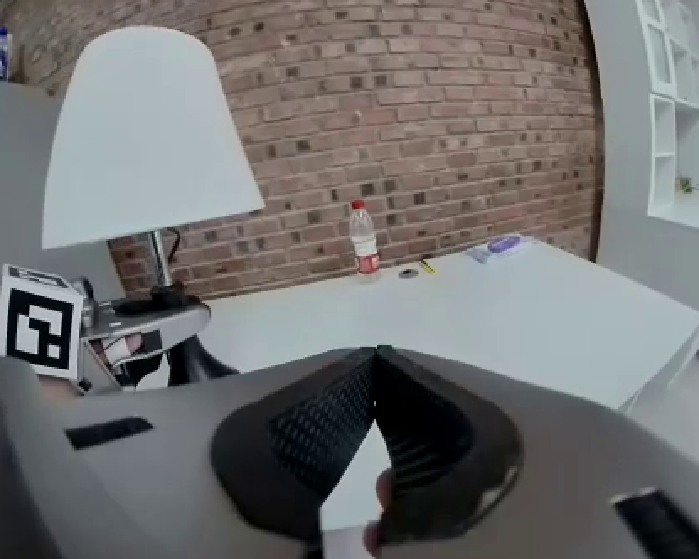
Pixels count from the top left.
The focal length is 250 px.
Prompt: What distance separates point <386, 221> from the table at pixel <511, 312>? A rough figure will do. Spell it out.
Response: five hundred thirteen millimetres

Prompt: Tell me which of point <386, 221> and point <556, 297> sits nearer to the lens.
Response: point <556, 297>

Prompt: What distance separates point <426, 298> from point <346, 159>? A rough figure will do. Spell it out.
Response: five hundred one millimetres

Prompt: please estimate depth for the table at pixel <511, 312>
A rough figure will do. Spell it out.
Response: four hundred seventy-nine millimetres

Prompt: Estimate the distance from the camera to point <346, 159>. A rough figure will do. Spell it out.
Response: seven hundred fifty-five millimetres

